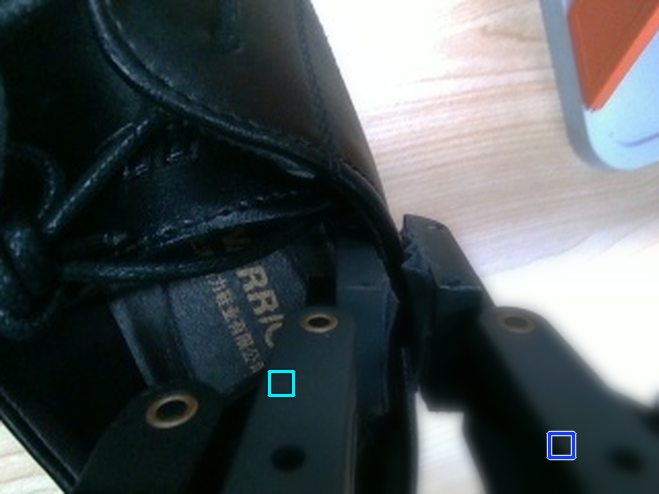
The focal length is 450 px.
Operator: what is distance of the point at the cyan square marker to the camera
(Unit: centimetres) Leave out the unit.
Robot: 6.2
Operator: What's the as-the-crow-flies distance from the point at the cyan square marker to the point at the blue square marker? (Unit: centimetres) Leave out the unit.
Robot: 3.6
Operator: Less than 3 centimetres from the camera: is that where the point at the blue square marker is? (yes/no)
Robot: No.
